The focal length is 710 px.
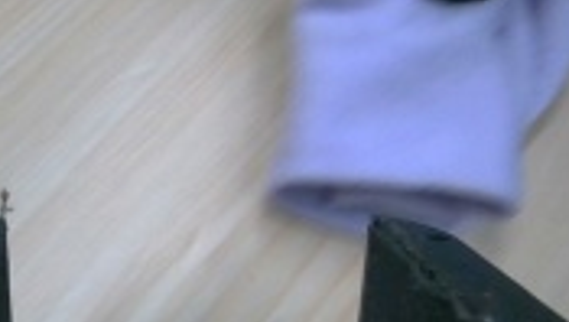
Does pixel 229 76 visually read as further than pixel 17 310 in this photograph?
Yes

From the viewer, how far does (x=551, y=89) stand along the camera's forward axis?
6.87 inches

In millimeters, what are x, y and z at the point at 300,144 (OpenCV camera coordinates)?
(2, -3, 140)

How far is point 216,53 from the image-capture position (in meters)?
0.17

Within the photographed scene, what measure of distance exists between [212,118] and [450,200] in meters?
0.05

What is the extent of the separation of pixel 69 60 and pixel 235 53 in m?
0.04

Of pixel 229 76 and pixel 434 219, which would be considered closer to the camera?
pixel 434 219

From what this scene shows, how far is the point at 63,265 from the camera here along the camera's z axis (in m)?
0.13

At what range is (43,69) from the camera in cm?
15.5

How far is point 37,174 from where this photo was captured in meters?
0.14

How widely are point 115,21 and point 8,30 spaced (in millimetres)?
25

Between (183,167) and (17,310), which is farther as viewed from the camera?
(183,167)

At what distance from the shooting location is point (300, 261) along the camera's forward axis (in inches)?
5.68

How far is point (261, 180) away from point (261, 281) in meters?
0.02

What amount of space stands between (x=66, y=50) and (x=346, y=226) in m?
0.07

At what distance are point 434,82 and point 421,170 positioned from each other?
0.02 metres

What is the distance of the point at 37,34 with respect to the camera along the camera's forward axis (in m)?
0.16

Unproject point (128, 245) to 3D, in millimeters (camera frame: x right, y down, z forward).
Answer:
(-31, 17, 137)

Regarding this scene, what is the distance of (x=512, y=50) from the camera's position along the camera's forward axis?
16.0 cm

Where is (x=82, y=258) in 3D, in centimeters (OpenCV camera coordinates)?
(-3.9, 1.9, 13.3)

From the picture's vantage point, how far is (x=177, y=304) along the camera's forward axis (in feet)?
0.44
